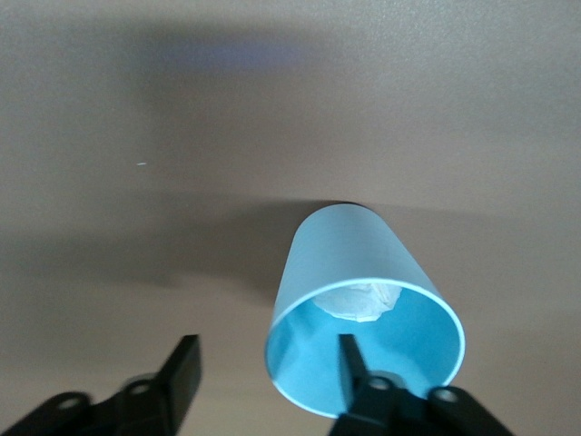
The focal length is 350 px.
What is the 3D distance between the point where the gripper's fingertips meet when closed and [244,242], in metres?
0.065

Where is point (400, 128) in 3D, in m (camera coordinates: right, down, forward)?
(0.053, -0.045, 0.172)

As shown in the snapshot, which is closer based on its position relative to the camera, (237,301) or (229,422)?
(237,301)

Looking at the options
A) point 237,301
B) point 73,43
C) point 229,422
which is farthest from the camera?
point 229,422

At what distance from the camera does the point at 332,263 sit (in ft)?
0.416

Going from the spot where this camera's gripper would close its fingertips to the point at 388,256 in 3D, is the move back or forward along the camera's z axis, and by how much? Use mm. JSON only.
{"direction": "back", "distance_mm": 30}

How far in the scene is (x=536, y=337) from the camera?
0.770 feet

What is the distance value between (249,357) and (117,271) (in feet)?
0.356

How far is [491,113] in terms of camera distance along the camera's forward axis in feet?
0.550

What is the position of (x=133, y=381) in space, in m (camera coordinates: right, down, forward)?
(-0.052, 0.053, 0.114)

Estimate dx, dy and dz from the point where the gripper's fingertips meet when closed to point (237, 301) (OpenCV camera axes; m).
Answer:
(-0.025, -0.007, 0.064)

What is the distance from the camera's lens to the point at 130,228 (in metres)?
0.205

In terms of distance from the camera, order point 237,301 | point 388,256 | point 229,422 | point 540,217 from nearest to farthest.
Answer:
point 388,256 < point 540,217 < point 237,301 < point 229,422

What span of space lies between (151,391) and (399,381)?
0.263 ft

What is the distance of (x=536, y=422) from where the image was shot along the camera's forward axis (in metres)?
0.278

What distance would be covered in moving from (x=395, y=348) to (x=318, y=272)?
0.067m

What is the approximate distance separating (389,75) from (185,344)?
149mm

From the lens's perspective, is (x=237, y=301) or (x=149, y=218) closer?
(x=149, y=218)

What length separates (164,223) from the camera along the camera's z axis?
202 millimetres

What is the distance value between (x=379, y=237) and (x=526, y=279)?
0.409 feet

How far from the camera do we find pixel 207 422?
0.292 metres

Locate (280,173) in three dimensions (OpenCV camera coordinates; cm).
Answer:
(-0.6, -2.4, 18.6)

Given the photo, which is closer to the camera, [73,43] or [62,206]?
[73,43]

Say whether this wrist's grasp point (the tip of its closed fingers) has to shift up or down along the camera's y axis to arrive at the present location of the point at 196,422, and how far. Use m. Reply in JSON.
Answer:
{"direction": "down", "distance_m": 0.111}

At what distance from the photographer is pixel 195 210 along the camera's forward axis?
7.78 inches

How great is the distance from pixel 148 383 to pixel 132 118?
0.125 metres

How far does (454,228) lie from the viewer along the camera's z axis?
19.7 cm
